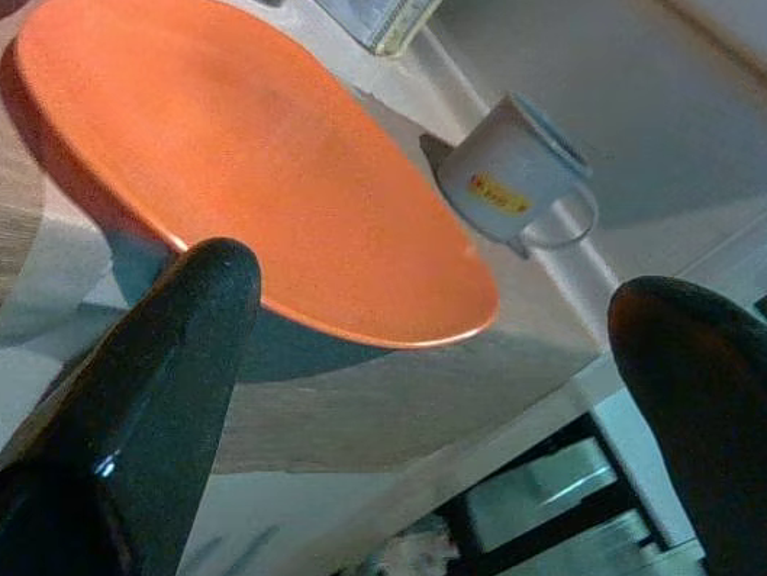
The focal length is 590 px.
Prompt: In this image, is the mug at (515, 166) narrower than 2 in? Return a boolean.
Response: False

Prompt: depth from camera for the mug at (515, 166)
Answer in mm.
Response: 387 mm.

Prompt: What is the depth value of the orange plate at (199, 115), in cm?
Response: 25.5 cm.

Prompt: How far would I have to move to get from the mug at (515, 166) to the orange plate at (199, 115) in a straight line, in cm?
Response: 21.1 cm.

